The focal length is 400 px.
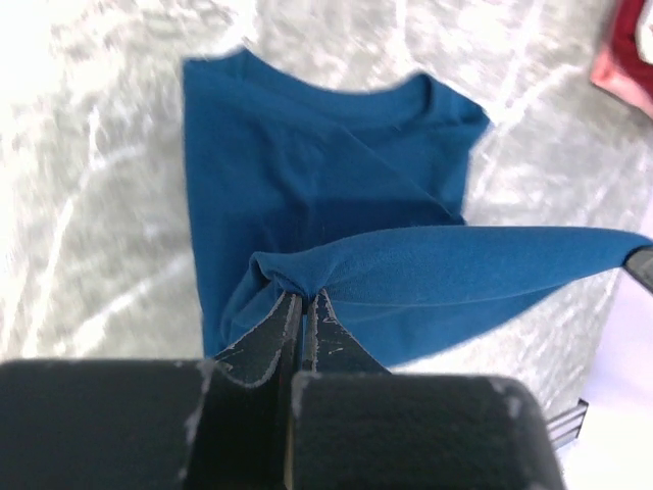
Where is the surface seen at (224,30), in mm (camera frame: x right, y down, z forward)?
(-55, -119, 216)

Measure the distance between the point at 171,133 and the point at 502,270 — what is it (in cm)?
19.4

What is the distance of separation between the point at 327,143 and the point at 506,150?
19.7 centimetres

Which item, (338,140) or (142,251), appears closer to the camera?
(142,251)

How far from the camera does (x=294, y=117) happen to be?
0.255m

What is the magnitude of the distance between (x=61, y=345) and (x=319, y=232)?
17.3cm

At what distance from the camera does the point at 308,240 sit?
0.286m

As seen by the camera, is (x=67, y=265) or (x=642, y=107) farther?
(x=642, y=107)

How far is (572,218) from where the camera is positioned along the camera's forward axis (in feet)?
1.567

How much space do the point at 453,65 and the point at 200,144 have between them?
0.206 m

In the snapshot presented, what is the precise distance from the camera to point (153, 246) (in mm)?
232

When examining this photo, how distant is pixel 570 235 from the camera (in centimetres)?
23.4

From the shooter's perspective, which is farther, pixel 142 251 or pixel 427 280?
pixel 142 251

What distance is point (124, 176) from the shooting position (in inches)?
8.37

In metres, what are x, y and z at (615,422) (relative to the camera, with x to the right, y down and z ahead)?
(0.488, 0.293, 0.663)

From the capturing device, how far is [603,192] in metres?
0.497

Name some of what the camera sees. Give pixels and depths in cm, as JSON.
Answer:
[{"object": "cloth", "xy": [337, 153], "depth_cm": 28.1}]

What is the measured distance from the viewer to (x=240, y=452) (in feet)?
0.169
